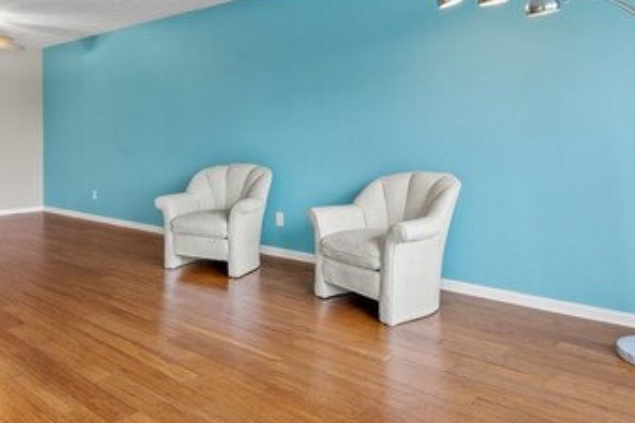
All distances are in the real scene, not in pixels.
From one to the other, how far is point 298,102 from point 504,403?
121 inches

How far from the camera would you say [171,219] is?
15.3 feet

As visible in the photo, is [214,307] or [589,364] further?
[214,307]

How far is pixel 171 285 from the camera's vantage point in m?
4.21

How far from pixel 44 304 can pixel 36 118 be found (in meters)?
5.21

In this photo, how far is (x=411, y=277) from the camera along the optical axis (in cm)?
356

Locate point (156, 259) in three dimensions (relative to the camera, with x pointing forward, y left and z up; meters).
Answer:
(5.06, 1.55, -0.45)

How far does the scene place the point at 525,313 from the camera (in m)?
3.83

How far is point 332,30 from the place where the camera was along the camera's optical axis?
15.0ft

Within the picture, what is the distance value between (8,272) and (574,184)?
4.38m

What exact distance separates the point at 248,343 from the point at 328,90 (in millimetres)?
2433

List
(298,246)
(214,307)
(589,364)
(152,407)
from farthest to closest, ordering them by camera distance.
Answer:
(298,246), (214,307), (589,364), (152,407)

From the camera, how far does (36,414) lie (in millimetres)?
2247

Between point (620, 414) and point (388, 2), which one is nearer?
point (620, 414)

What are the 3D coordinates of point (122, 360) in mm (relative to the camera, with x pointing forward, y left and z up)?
(2815, 1027, -767)

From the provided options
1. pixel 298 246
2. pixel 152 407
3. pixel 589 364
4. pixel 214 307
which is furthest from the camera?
pixel 298 246

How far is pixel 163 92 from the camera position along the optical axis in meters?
6.05

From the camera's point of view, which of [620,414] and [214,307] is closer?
[620,414]

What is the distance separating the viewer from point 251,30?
511cm

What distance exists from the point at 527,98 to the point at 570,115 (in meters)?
0.28

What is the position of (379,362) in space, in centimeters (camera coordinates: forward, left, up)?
(297, -29, -75)

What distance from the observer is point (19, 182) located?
7.63 metres

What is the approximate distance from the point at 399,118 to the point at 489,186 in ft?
2.76
